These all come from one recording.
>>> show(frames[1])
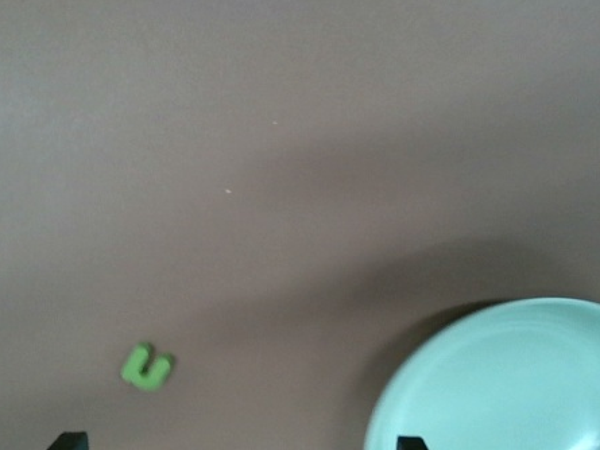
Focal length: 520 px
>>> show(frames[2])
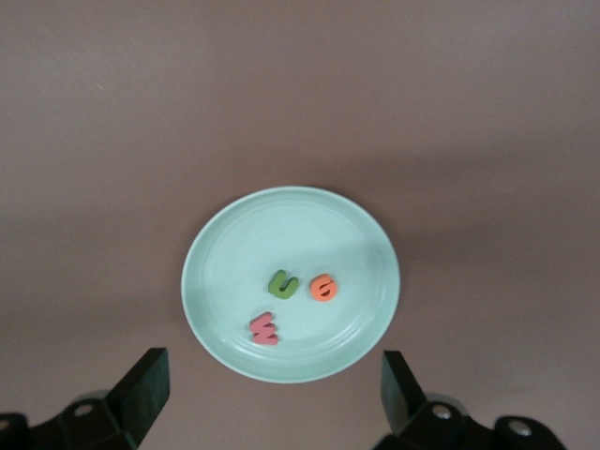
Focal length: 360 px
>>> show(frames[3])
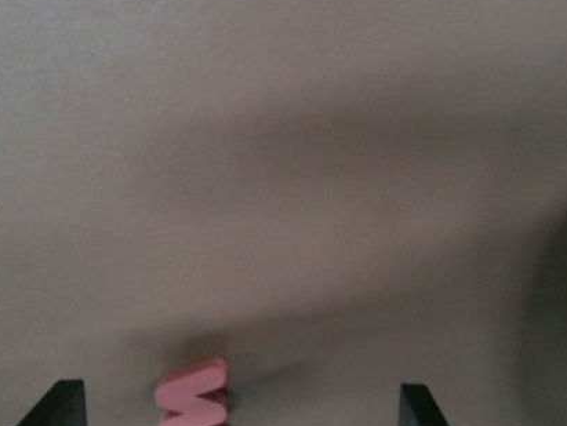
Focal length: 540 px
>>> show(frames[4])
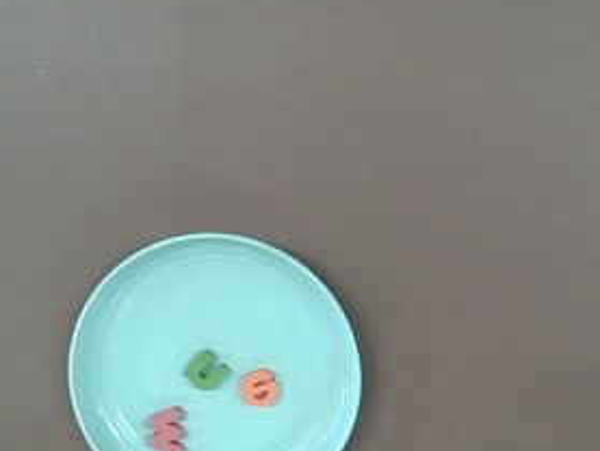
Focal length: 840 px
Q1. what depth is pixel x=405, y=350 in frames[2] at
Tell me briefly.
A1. 38.9 cm from the camera.

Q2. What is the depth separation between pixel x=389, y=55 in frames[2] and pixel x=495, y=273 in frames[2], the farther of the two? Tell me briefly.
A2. By about 6.8 cm.

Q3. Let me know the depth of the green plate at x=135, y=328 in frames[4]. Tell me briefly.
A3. About 58.3 cm.

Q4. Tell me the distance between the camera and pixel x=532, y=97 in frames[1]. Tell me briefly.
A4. 29.6 cm.

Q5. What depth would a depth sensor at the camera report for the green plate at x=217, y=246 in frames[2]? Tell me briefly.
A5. 33.0 cm from the camera.

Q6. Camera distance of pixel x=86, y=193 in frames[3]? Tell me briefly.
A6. Around 17.3 cm.

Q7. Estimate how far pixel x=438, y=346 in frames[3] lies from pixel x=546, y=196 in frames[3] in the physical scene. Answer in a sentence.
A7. I get 6.4 cm.

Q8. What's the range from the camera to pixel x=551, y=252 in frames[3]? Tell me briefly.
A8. 18.3 cm, roughly.

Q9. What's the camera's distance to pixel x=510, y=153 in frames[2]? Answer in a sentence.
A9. The camera is 33.2 cm from pixel x=510, y=153 in frames[2].

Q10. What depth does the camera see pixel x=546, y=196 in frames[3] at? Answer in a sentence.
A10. It's 17.8 cm away.

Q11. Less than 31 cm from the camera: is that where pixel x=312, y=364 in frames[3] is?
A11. Yes

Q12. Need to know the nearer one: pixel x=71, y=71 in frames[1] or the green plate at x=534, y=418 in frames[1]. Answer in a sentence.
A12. It looks like pixel x=71, y=71 in frames[1] is nearer.

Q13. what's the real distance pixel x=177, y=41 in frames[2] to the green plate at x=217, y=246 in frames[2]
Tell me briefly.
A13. Around 17.2 cm.

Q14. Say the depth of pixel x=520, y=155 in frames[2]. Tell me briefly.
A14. 33.3 cm, roughly.

